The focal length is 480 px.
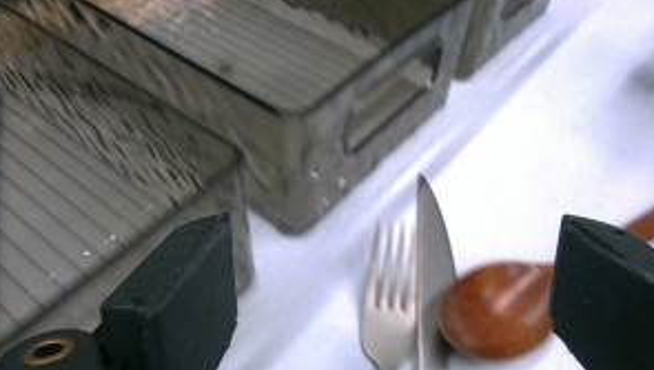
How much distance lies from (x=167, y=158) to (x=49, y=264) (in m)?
0.074

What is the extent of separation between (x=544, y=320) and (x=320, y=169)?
0.116m

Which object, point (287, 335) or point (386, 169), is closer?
point (287, 335)

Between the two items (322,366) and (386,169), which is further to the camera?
(386,169)

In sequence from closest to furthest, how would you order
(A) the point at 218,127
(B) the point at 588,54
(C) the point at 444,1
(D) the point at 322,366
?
(D) the point at 322,366 → (A) the point at 218,127 → (C) the point at 444,1 → (B) the point at 588,54

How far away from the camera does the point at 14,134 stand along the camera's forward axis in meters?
0.277

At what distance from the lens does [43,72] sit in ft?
0.799

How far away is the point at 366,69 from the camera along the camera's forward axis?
0.203 metres

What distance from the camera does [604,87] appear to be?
33.6 cm

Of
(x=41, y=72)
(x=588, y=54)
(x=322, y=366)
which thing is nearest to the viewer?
(x=322, y=366)

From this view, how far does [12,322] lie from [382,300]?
0.155m

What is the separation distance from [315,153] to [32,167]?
16.0 cm

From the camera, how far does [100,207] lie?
0.798 ft

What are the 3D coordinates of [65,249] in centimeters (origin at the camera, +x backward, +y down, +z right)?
(-22.6, 3.0, -12.0)

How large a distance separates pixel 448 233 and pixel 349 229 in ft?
0.167

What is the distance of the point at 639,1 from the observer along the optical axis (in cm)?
42.7

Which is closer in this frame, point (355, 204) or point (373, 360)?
point (373, 360)

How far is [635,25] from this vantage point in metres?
0.397

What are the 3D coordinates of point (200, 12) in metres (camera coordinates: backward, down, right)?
(-0.374, -0.129, -0.094)

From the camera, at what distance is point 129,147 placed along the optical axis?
0.229 metres

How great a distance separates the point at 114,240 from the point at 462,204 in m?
0.175

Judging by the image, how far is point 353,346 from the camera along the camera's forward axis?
0.200 m

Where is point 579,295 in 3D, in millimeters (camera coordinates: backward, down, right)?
(-86, 21, 47)
